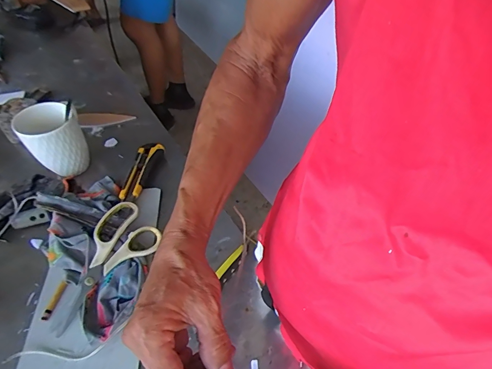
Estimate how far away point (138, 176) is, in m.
0.58
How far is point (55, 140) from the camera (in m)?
0.52
